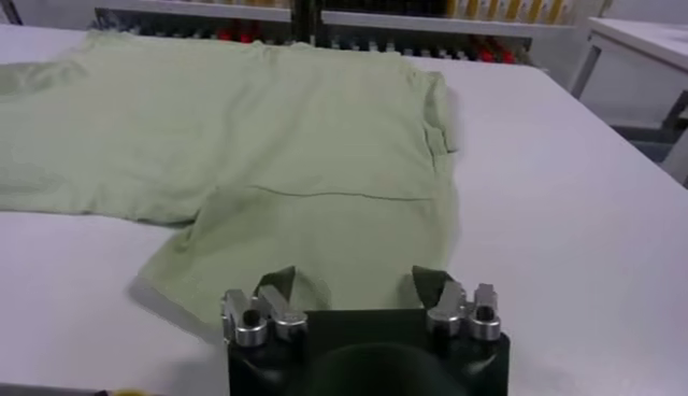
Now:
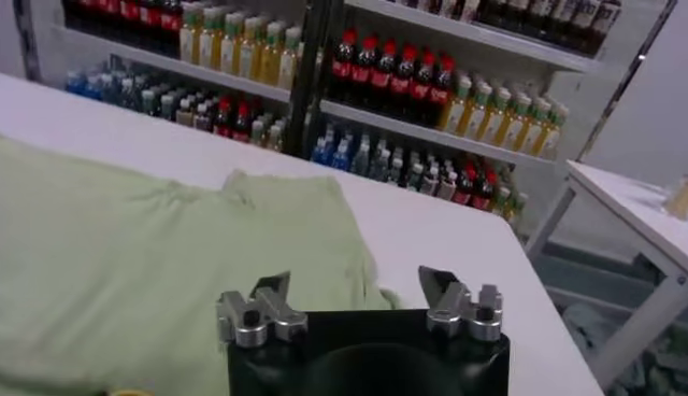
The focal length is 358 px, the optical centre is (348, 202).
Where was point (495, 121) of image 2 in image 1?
out of view
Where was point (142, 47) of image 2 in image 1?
out of view
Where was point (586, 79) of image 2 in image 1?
out of view
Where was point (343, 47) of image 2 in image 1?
out of view
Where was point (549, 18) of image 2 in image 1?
out of view
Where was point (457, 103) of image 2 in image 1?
out of view
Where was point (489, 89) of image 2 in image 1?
out of view
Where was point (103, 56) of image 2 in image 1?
out of view
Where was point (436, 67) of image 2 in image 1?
out of view
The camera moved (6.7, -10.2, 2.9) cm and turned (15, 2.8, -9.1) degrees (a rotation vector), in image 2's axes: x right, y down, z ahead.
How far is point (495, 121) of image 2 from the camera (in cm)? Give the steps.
Match in image 1: out of view, so can't triangulate
Estimated depth ≈ 125.1 cm
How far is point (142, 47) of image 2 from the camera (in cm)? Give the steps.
Match in image 1: out of view, so can't triangulate
Estimated depth ≈ 126.1 cm
